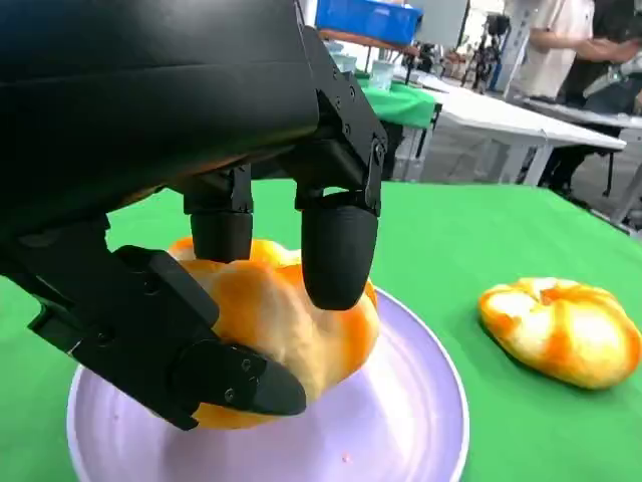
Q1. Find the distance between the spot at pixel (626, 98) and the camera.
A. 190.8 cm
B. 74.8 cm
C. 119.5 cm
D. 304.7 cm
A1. A.

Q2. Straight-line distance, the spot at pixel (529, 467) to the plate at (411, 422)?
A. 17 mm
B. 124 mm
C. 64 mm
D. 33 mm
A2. C.

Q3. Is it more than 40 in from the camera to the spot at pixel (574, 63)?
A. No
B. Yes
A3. B.

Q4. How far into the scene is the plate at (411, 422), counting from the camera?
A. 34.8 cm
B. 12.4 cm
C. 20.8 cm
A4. C.

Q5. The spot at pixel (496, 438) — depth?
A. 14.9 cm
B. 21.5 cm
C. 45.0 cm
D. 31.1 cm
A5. B.

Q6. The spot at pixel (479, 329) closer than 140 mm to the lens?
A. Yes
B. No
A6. B.

